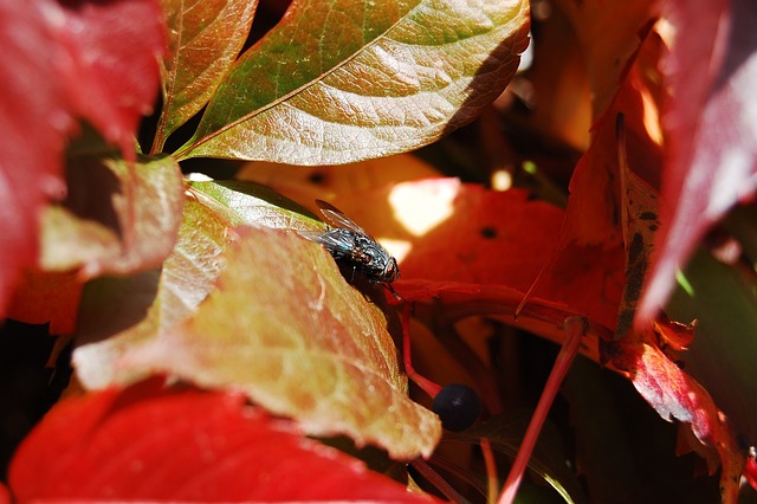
Input: What's the depth to the berry stem located at (408, 359) (m)? Answer in JSON.
Output: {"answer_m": 0.138}
Input: the berry stem located at (408, 359) how wide
Use m. Answer in JSON.
Output: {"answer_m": 0.001}
Input: Could you work out the distance between the fly located at (354, 246) and the green leaf located at (297, 346) (m)? Answer in JSON.
Output: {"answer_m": 0.034}
Input: Hey, how wide's the fly located at (354, 246) (m)? Answer in JSON.
Output: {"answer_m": 0.004}
Input: Roughly how long would you say the fly located at (354, 246) is (m)? Answer in JSON.
Output: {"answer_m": 0.012}
